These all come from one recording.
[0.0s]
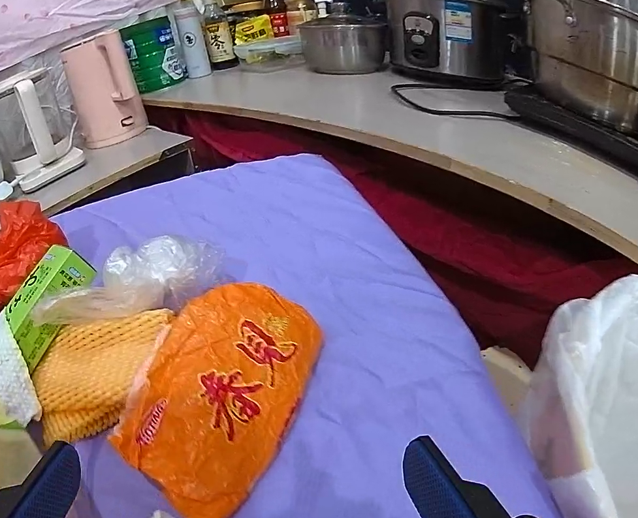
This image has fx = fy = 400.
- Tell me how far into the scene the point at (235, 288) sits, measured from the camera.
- The camera sees the point at (235, 288) at a depth of 23.2 centimeters.
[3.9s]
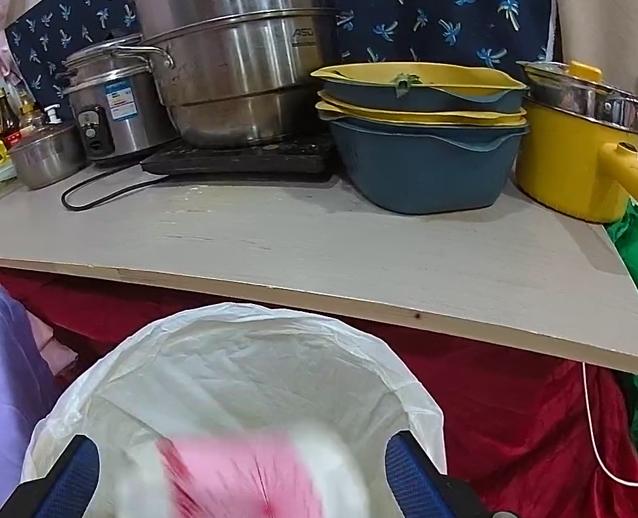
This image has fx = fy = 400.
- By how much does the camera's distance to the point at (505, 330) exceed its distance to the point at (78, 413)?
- The front-to-back separation from the point at (78, 413) back to the point at (505, 330) is 4.3 centimeters.
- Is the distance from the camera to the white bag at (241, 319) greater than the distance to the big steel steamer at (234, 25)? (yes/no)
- No
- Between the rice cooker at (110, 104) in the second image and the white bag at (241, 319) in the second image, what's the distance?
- From the rice cooker at (110, 104) in the second image to the white bag at (241, 319) in the second image it is 58.5 centimeters.
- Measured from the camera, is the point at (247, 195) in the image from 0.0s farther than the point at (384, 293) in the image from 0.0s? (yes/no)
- Yes
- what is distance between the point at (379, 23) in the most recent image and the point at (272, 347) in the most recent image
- A string stretched from the point at (379, 23) in the most recent image to the point at (272, 347) in the most recent image would measure 71.8 centimeters.
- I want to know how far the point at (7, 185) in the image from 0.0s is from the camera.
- By my estimate, the point at (7, 185) in the image from 0.0s is 57.4 centimeters from the camera.
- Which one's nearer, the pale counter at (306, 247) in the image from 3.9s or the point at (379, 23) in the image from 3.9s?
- Of the pale counter at (306, 247) in the image from 3.9s and the point at (379, 23) in the image from 3.9s, the camera is closer to the pale counter at (306, 247) in the image from 3.9s.
